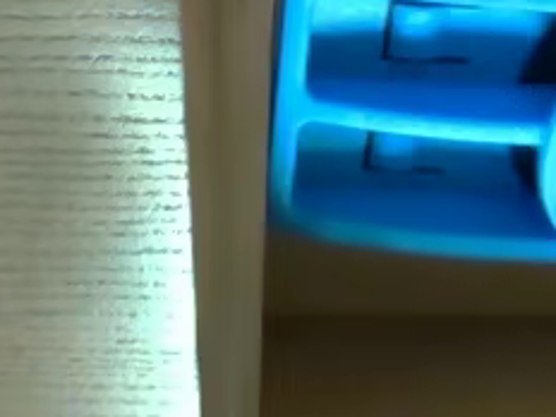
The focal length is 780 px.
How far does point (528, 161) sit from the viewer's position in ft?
0.492

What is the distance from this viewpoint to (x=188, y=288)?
0.591ft

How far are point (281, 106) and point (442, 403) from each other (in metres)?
0.073

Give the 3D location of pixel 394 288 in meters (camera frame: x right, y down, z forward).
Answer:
(0.026, 0.018, 0.180)

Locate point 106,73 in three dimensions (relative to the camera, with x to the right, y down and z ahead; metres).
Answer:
(-0.034, -0.027, 0.151)

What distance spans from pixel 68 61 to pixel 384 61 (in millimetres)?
61

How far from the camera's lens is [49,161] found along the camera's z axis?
0.161 metres

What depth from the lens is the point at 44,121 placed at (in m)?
0.156

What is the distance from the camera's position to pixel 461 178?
0.150m

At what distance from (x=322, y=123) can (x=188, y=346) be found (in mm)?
77

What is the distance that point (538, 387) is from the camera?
17.0 centimetres

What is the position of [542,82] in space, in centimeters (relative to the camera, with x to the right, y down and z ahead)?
(4.6, -2.2, 13.9)

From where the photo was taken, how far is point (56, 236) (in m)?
0.171

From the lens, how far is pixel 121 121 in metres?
0.157

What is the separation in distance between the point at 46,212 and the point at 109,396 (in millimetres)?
57

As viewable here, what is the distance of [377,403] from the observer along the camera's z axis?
16.3 centimetres

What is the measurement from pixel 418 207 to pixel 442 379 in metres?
0.044
